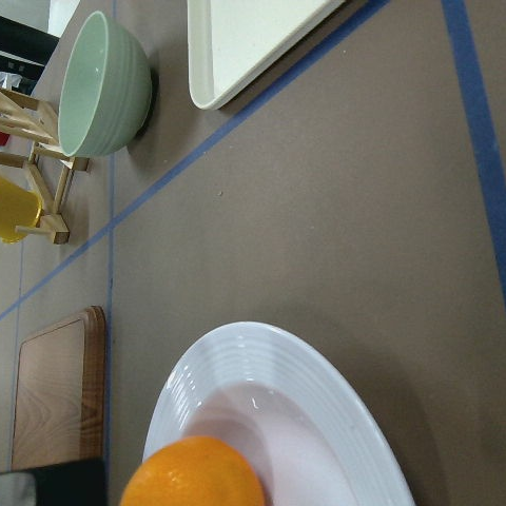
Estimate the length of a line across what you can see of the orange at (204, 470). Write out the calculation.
True size ≈ 6.0 cm
Edge pixels: (136, 470), (253, 470)
Apparent size = 253 - 136 = 117 px
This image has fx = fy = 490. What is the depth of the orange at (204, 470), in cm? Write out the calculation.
Distance = focal length · true size / apparent size = 490 · 6.0 / 117 = 25.1 cm
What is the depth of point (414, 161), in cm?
21.9
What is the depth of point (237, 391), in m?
0.258
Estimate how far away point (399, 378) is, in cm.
21.2
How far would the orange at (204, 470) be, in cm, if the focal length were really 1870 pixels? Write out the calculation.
Distance = focal length · true size / apparent size = 1870 · 6.0 / 117 = 95.9 cm
